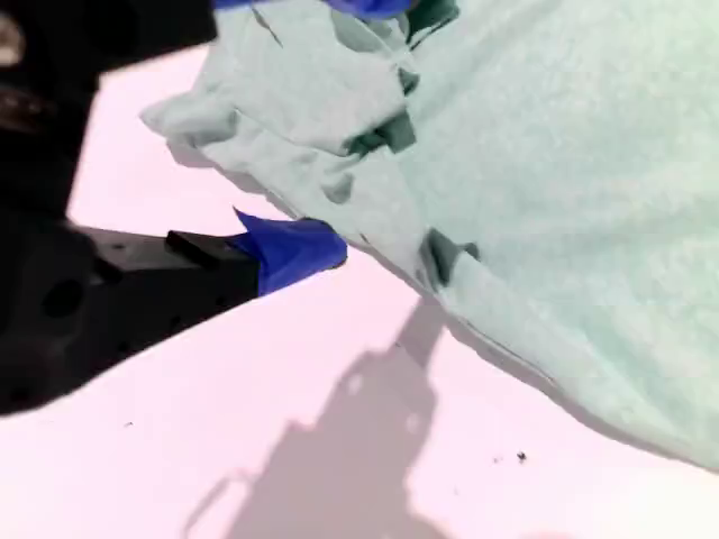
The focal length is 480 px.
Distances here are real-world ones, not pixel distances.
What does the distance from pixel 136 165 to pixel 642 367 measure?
0.255 meters

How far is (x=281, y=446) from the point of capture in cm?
17.8

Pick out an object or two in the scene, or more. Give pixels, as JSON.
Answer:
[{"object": "rumpled cloth", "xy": [539, 145]}]

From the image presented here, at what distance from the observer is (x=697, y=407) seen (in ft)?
0.401

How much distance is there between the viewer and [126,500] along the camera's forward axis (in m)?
0.205

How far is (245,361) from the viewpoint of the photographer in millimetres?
196

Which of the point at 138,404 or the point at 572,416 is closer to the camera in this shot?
the point at 572,416

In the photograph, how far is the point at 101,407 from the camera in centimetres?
22.6

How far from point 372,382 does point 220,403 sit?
0.229ft

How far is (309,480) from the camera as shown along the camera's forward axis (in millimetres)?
169

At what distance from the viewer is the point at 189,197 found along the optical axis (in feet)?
0.778

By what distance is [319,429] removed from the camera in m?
0.172

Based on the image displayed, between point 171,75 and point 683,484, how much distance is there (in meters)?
0.296

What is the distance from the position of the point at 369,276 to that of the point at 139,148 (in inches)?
6.64

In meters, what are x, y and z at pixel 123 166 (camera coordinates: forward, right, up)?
(0.267, -0.142, 0.056)

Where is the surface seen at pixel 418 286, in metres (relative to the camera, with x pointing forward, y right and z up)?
(0.169, 0.012, -0.011)

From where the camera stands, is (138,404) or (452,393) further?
(138,404)
